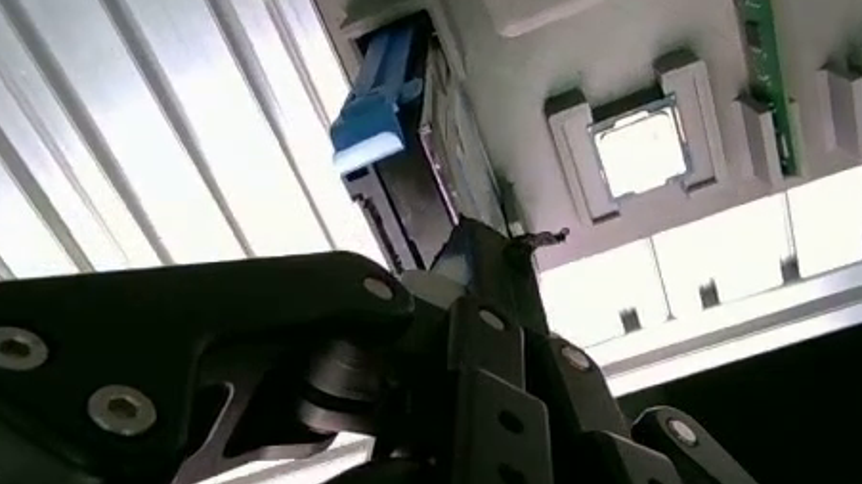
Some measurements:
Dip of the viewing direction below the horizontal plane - 65°
